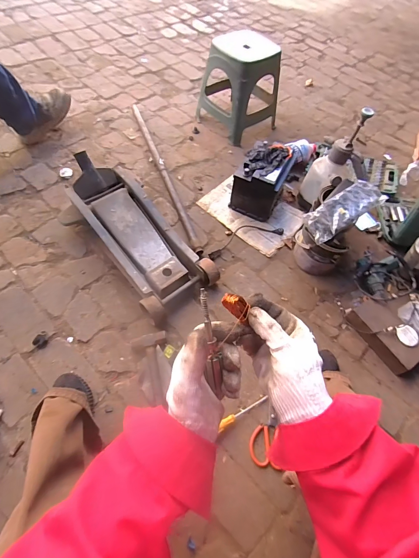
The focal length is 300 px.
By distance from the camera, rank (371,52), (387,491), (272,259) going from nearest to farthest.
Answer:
(387,491) < (272,259) < (371,52)

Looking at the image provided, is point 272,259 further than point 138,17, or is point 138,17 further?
point 138,17

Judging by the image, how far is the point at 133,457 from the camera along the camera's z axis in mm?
293

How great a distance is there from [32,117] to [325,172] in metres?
1.14

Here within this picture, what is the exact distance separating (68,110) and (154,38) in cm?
83.3

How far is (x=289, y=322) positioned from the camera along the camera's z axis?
371 millimetres

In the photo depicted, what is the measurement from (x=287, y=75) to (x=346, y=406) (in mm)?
1842

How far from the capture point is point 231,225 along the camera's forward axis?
1.13m

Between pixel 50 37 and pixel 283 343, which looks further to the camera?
pixel 50 37

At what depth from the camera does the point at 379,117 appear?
1.53 meters

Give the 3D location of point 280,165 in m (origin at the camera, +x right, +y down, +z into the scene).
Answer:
(0.244, -0.390, 1.025)

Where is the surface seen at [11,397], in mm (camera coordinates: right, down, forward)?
(-516, 309, 776)

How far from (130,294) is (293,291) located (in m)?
0.55

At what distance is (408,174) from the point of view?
1.29 meters

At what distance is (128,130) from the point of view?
135.1cm

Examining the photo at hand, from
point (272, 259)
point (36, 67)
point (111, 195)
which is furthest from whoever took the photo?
point (36, 67)

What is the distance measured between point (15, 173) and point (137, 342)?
0.88 meters

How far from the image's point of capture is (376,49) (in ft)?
5.74

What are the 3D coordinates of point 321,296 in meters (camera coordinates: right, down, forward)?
(0.385, 0.059, 1.020)

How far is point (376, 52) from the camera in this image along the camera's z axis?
1734mm

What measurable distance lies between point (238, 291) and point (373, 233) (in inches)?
23.32

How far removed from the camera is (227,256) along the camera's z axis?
1063mm

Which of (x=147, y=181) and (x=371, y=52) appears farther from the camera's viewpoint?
(x=371, y=52)
